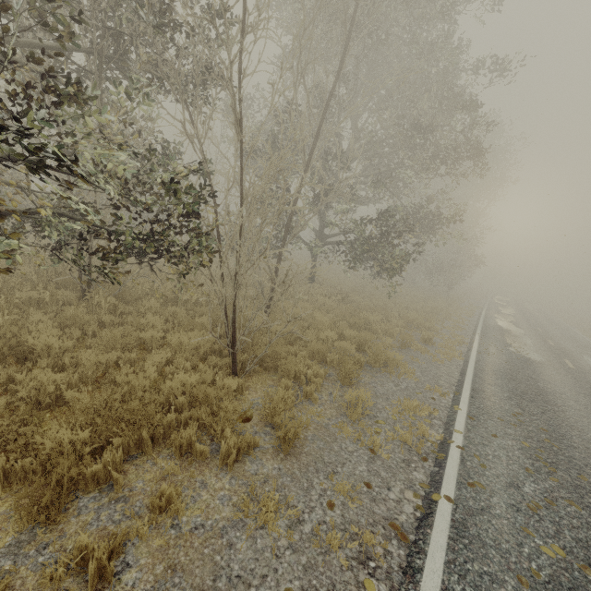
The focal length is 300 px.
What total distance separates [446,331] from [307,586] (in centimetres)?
1460

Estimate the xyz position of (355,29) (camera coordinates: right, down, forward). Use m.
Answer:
(2.50, -10.99, 12.20)

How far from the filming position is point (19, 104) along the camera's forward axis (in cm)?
348

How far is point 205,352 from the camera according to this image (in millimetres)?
7062

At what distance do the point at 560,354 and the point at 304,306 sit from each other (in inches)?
531

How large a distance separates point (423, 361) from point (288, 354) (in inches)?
198

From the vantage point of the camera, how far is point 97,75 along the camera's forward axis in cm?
625

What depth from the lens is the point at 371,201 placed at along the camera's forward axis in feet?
66.4

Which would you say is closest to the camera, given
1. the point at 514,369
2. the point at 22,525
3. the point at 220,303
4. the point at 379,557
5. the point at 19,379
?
the point at 22,525

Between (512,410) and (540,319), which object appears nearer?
(512,410)

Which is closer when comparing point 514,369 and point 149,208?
point 149,208

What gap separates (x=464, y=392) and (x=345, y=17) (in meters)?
11.5

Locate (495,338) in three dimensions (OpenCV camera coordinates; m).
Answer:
(10.32, 2.22, 15.25)

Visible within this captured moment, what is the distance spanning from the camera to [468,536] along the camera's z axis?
362cm

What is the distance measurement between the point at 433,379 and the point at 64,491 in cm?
849

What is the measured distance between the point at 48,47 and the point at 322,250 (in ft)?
36.5

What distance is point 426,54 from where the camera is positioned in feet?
40.4

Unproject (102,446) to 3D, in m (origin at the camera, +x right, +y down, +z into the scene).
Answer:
(-2.50, 1.96, 3.84)

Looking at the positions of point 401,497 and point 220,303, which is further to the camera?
point 220,303

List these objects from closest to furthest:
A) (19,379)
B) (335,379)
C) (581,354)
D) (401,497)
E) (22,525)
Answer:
(22,525) → (401,497) → (19,379) → (335,379) → (581,354)

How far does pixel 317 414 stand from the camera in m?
5.65

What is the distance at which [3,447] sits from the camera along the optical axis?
12.1 ft

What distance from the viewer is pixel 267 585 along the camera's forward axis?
110 inches
